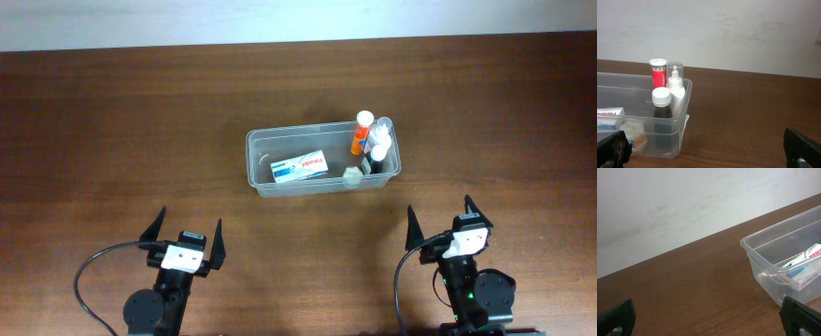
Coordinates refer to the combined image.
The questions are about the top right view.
How far forward, along the gripper's axis, is the container located at 598,73 from the tips of the jaws? Tell me briefly.
That'd be 23.7 cm.
Along the gripper's pointing direction, how far is the fingertip plane from the dark bottle located at 662,109? Tell me briefly.
14.0 cm or so.
Figure out whether the container located at 598,73 lies left or right of the hand. Tell me briefly.
Confirmed: left.
Does the dark bottle located at 662,109 appear on the left or right relative to the tool tip? Tell me briefly.
Looks like left.
